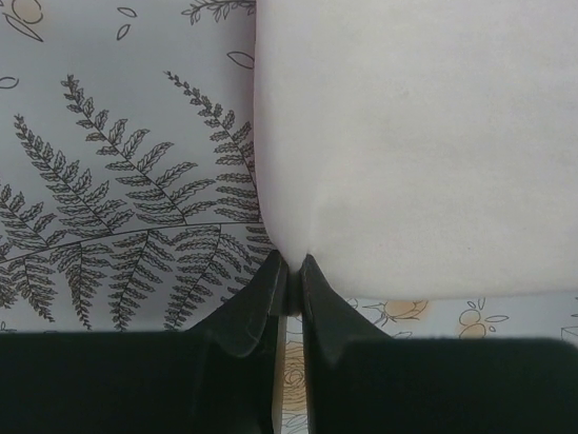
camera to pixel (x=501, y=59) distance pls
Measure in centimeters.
12.6 centimeters

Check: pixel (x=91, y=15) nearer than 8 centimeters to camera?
no

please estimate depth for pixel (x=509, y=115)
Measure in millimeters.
133 millimeters

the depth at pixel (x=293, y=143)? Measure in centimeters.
13.2 centimeters

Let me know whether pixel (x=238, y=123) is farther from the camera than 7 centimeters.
yes

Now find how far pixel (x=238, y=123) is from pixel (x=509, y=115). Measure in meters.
0.088 meters

